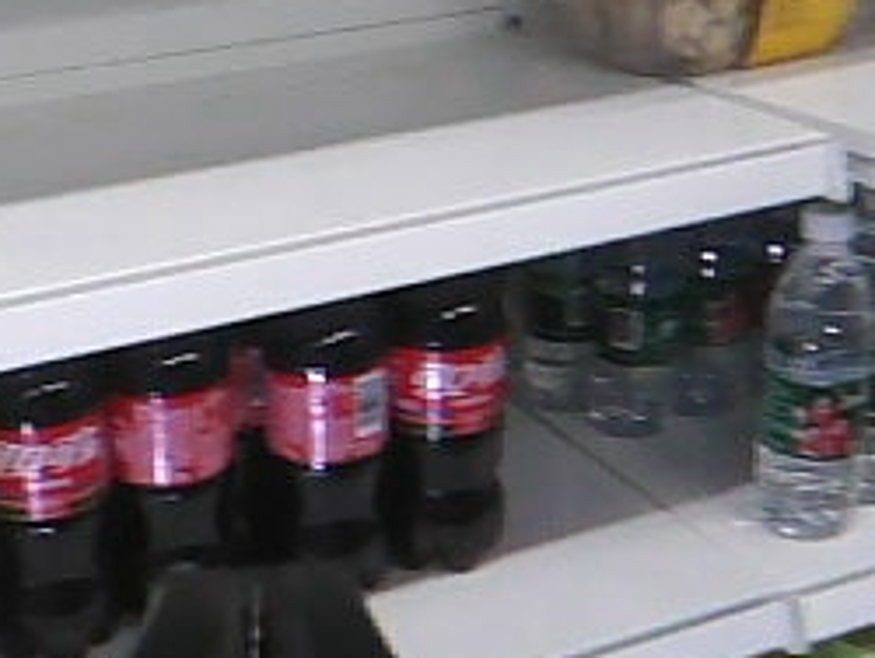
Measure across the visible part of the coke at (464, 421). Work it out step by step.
True size ~ 6.9 cm
Edges: (394, 420), (503, 422)
Apparent size = sqrt((503 - 394)**2 + (422 - 420)**2) = 109 px
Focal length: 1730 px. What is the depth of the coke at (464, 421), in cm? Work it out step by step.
Distance = focal length * true size / apparent size = 1730 * 6.9 / 109 = 109.5 cm
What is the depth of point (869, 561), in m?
1.127
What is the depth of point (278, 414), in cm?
104.8
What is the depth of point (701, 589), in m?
1.104
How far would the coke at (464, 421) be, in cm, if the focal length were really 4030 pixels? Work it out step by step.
Distance = focal length * true size / apparent size = 4030 * 6.9 / 109 = 255.1 cm
